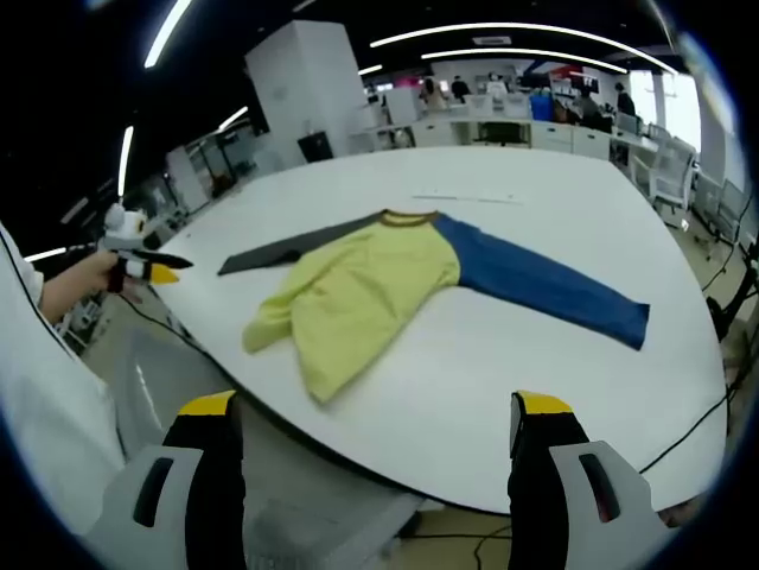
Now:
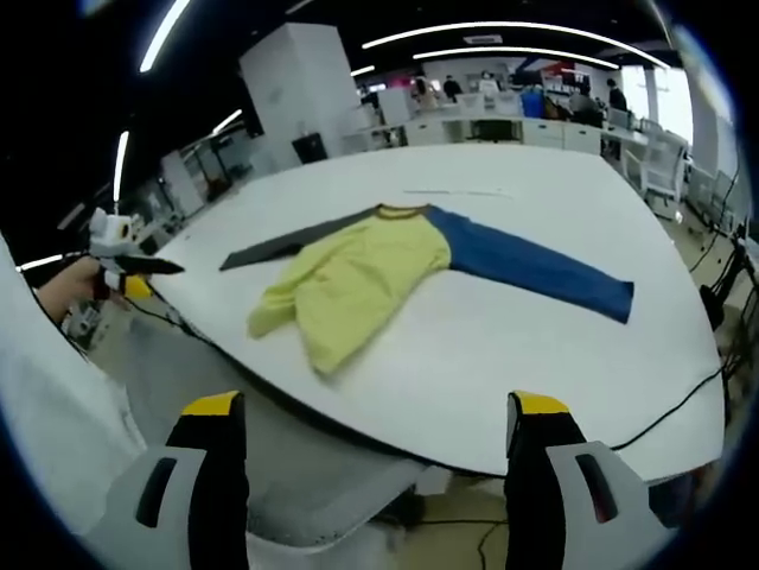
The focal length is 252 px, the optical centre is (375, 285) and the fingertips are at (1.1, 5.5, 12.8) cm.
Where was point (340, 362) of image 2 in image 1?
[337, 389]
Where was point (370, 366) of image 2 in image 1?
[369, 393]
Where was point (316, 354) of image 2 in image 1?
[312, 378]
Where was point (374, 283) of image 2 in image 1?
[376, 299]
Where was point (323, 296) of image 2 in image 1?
[321, 312]
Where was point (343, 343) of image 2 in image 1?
[341, 369]
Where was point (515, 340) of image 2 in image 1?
[526, 368]
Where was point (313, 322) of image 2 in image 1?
[310, 341]
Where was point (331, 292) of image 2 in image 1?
[330, 308]
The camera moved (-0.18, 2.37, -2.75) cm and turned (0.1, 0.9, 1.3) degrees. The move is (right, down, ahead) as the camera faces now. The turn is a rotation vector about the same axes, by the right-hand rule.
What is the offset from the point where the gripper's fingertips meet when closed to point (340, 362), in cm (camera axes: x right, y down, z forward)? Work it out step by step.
Same point in image 1: (337, 389)
Lens distortion: too large to triangulate
Estimated depth ~ 30.2 cm
Right of the camera ~ -4.3 cm
Down from the camera ~ 9.6 cm
Offset = (right, down, depth) - fingertips = (-4.3, 9.6, 30.2) - (1.1, 5.5, 12.8) = (-5.4, 4.1, 17.4) cm
Is that point where the fingertips would close? no
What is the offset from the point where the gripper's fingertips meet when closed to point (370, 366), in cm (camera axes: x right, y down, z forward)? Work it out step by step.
Same point in image 1: (369, 393)
Lens distortion: too large to triangulate
Estimated depth ~ 28.7 cm
Right of the camera ~ -0.6 cm
Down from the camera ~ 9.6 cm
Offset = (right, down, depth) - fingertips = (-0.6, 9.6, 28.7) - (1.1, 5.5, 12.8) = (-1.7, 4.1, 15.9) cm
Is that point where the fingertips would close? no
